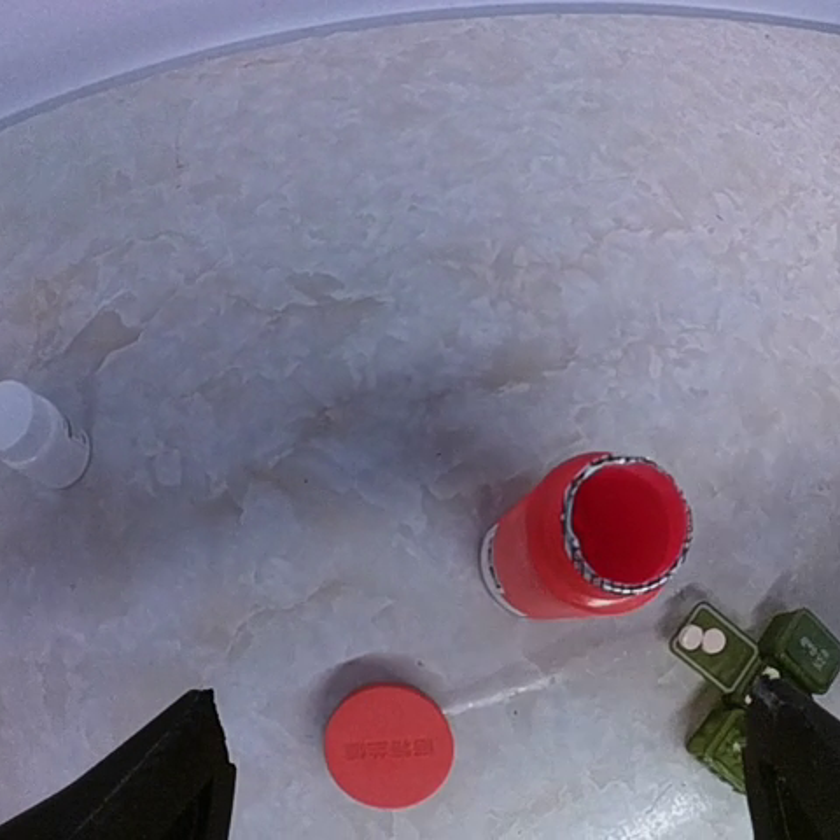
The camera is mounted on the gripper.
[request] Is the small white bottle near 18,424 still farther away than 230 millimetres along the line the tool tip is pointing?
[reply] Nope
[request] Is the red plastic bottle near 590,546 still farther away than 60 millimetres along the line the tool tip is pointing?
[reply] Yep
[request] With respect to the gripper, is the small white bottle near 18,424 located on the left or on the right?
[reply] Easy: left.
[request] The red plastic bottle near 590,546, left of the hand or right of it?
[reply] Looks like right.
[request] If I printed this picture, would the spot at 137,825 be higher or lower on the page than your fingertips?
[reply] In the picture, the spot at 137,825 appears lower than the fingertips.
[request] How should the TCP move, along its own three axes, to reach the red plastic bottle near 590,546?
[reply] Move 31 millimetres to the right, 20 millimetres down and 75 millimetres forward.
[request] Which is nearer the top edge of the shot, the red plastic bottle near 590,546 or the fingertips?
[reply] The red plastic bottle near 590,546 is nearer the top of the shot than the fingertips.
